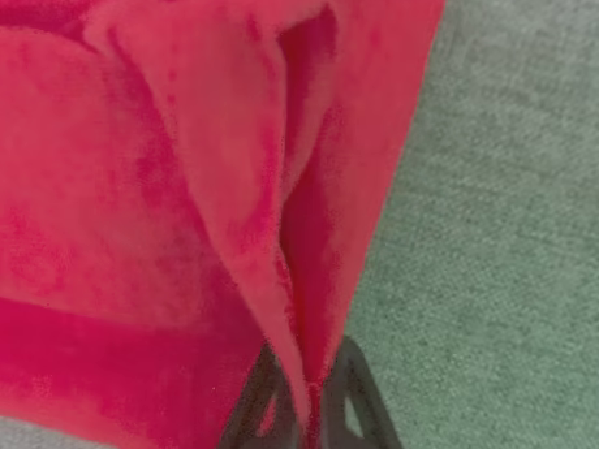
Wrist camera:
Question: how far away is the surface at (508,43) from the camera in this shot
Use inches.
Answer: It's roughly 3.7 in from the lens.

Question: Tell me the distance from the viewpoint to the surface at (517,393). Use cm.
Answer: Roughly 10.4 cm.

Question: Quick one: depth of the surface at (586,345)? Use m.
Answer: It's 0.101 m away.

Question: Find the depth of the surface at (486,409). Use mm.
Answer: Looks like 106 mm.

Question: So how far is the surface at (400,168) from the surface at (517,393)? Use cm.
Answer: Just about 4.2 cm.

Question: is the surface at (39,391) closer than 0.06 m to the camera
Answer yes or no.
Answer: No

